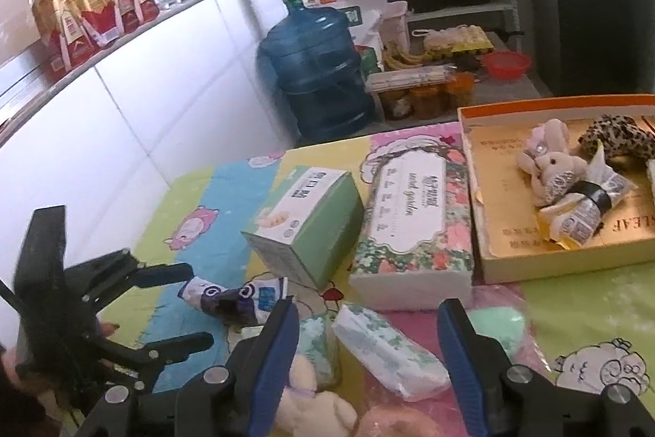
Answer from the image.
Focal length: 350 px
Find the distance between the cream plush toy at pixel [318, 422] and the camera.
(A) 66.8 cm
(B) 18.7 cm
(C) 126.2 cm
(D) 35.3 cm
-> (B) 18.7 cm
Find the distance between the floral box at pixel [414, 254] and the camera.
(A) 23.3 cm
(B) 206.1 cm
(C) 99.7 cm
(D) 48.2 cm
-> (A) 23.3 cm
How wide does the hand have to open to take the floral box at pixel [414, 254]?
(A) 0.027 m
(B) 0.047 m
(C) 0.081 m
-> (C) 0.081 m
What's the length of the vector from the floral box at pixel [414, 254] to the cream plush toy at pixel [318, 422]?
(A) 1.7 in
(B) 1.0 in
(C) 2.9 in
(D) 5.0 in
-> (D) 5.0 in
